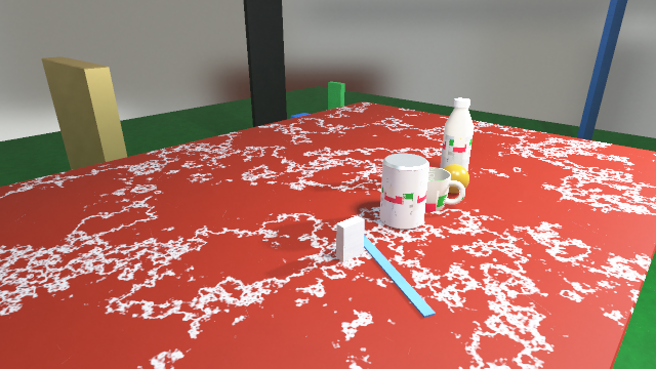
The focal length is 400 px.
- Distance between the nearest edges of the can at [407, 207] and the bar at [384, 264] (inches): 1.8
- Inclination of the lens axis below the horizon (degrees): 23
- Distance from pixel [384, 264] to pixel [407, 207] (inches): 4.6
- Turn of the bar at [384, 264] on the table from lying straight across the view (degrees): 70
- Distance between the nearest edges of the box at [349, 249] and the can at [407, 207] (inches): 3.4
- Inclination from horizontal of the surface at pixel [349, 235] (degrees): 90
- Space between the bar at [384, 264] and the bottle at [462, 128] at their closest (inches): 10.5
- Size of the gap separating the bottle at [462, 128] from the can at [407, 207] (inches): 6.6
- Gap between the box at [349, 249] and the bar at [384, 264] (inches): 0.3
